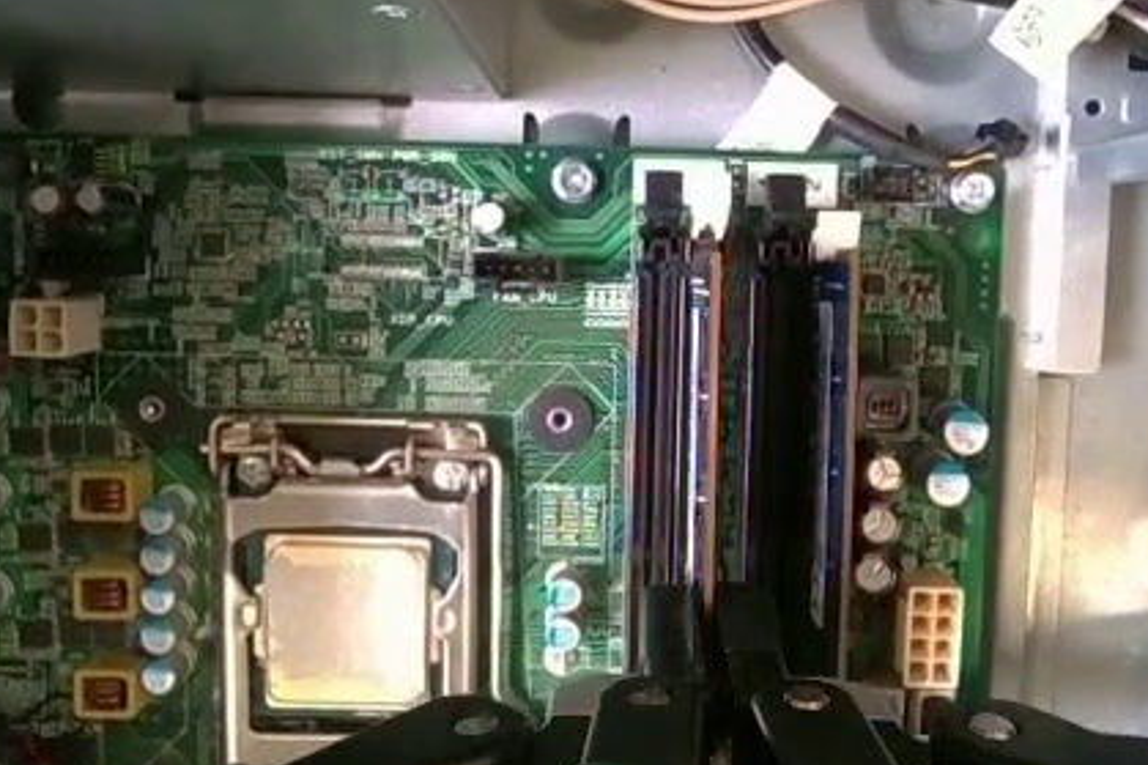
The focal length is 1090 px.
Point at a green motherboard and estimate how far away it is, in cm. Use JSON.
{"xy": [173, 456], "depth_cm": 19.8}
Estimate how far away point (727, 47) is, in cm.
20.3
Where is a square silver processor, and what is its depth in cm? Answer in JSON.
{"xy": [343, 640], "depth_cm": 19.7}
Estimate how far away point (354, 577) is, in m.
0.196
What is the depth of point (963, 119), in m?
0.205
